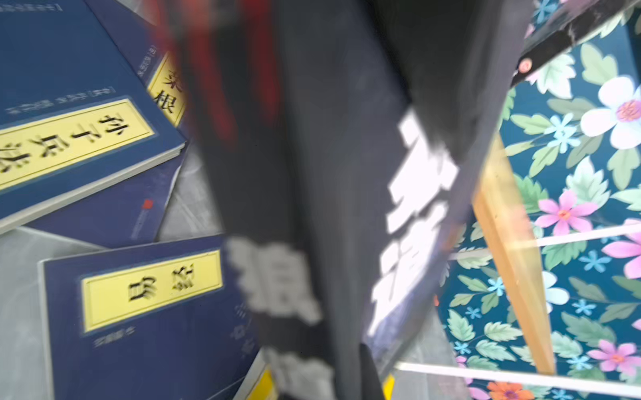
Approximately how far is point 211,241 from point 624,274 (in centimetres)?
59.0

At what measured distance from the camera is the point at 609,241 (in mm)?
396

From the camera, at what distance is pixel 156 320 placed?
0.20 m

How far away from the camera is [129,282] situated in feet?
0.60

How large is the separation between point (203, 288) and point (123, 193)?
0.09 metres

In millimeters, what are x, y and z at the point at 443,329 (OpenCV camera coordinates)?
(263, 261, 568)

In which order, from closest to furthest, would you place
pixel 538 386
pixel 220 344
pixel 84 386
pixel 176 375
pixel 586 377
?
pixel 84 386 → pixel 176 375 → pixel 220 344 → pixel 586 377 → pixel 538 386

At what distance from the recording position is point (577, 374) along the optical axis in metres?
0.49

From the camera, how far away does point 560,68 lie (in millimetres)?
362

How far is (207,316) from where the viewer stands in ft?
0.74

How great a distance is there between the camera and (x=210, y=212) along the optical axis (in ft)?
0.86

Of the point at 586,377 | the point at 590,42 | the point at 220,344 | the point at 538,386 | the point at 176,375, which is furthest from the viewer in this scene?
the point at 538,386

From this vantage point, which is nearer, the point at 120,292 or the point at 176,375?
the point at 120,292

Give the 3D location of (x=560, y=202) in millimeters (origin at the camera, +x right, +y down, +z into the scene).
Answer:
(376, 4, 413)

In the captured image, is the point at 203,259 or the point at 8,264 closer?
the point at 8,264

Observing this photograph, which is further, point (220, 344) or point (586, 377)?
point (586, 377)

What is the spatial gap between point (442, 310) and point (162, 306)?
1.878 feet

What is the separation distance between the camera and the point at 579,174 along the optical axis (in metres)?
0.39

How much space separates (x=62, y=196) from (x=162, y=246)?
0.207 ft

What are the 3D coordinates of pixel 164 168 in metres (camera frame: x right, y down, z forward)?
(-0.129, -0.025, 0.228)

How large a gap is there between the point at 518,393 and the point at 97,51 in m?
0.85

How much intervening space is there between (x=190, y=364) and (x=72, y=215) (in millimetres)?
129

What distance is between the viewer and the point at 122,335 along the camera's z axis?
0.595 feet
